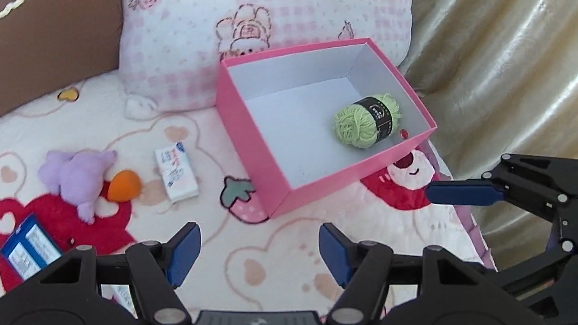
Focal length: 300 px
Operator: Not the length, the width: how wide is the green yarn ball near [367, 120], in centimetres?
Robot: 7
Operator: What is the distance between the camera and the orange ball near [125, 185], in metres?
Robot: 0.38
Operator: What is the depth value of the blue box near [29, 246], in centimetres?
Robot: 31
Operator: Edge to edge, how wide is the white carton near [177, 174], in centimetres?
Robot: 4
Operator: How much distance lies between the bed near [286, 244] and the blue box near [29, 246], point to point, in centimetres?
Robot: 36
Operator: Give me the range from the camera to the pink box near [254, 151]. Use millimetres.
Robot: 389
